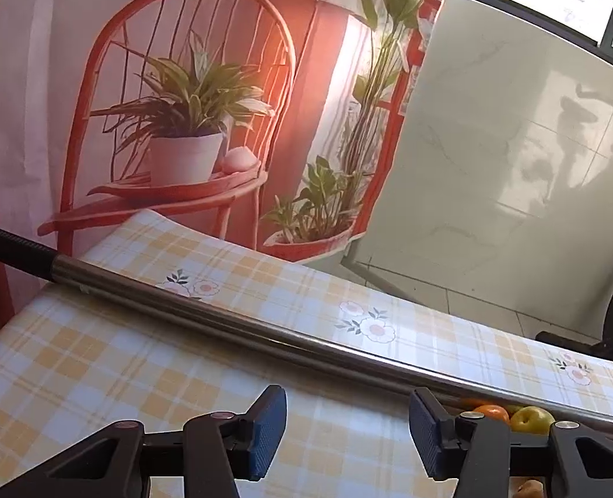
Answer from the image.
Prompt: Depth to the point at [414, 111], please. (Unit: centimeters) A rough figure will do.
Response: 128 cm

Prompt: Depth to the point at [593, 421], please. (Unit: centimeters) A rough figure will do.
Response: 34 cm

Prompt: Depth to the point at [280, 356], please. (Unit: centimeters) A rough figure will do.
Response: 36 cm

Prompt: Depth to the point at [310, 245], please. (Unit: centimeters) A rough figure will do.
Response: 109 cm

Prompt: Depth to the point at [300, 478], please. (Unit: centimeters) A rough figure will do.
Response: 27 cm

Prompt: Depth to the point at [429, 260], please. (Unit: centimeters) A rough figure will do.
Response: 149 cm

